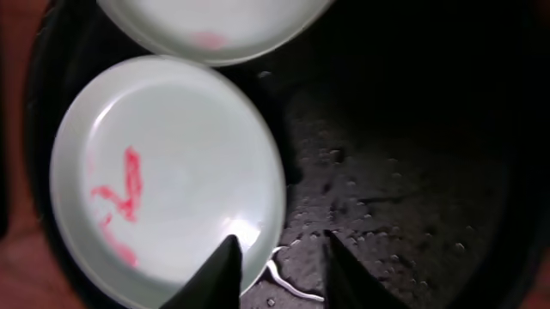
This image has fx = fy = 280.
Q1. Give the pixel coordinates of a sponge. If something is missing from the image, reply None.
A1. None

Q2. From where this photo was taken, how far away is pixel x=324, y=123, in millimetres? No need to be exact. Tell me briefly.
A2. I'd estimate 181mm.

Q3. Are the camera and pixel x=351, y=163 separated by more than 400mm?
A3. No

Q4. Where in the image do you see a whiter plate, and how far from the camera (in millimetres)? If something is missing from the image, reply None.
A4. x=215, y=25, 186mm

